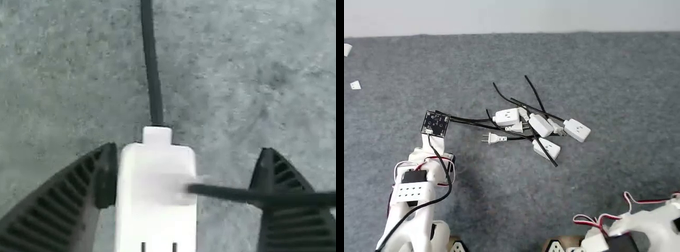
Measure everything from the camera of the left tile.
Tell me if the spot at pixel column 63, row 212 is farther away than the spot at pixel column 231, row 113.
no
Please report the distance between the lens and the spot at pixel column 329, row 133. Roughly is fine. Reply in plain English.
Estimated at 0.20 meters.
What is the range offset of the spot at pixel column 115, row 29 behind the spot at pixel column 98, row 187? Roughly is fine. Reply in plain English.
by 0.07 meters
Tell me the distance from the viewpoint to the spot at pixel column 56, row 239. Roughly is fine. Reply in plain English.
Roughly 0.09 meters.
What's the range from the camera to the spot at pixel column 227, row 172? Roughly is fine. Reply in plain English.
The spot at pixel column 227, row 172 sits about 0.19 meters away.
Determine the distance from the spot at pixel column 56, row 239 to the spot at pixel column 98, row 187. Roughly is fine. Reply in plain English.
The distance is about 0.02 meters.
